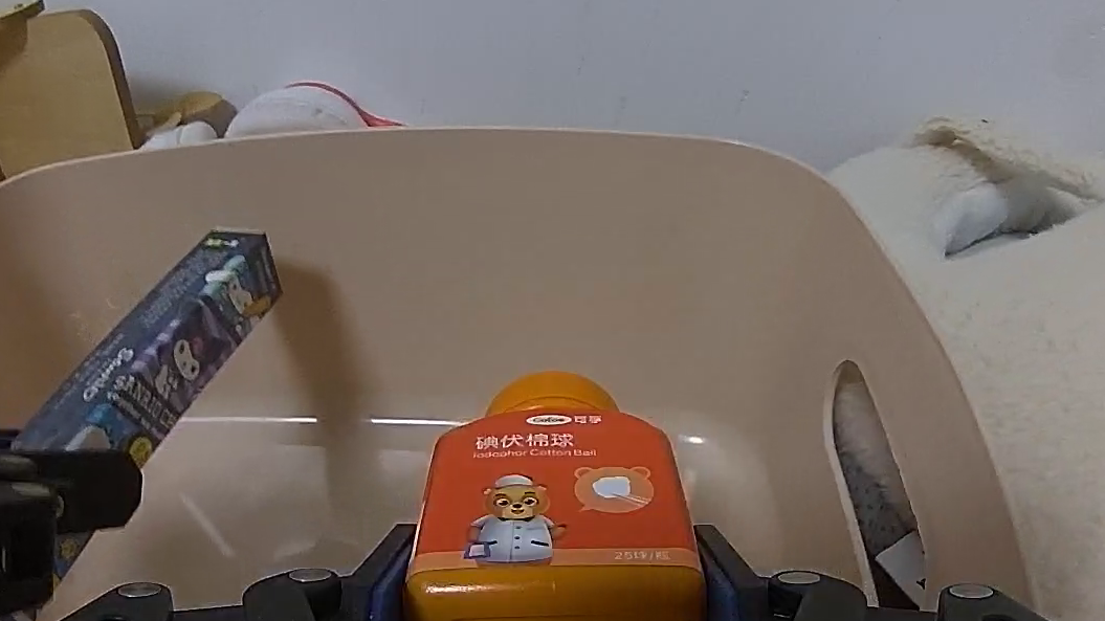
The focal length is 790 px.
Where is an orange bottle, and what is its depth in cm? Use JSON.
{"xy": [557, 586], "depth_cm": 11.2}
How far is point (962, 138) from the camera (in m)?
0.286
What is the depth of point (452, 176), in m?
0.238
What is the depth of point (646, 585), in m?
0.112
